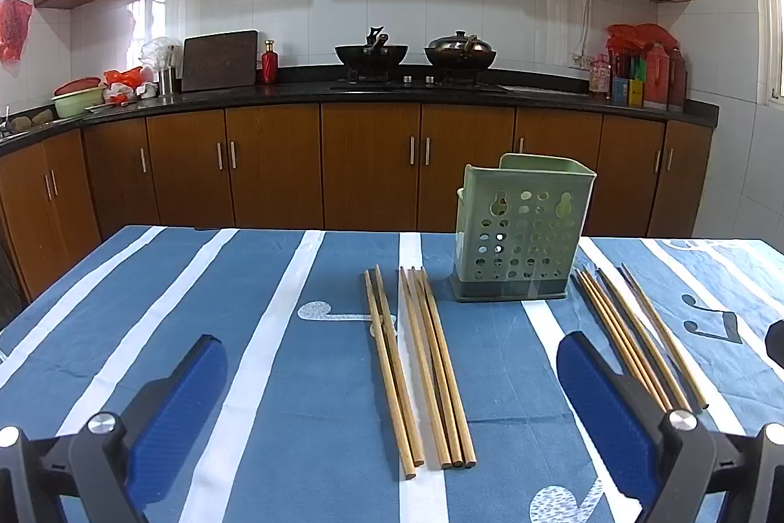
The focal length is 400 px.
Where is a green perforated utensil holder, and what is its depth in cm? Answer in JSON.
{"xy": [522, 231], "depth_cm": 38.0}
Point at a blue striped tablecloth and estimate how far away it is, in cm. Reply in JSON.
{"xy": [278, 518], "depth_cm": 18.1}
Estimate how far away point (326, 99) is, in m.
1.427
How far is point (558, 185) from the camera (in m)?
0.358
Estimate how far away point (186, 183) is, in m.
1.507
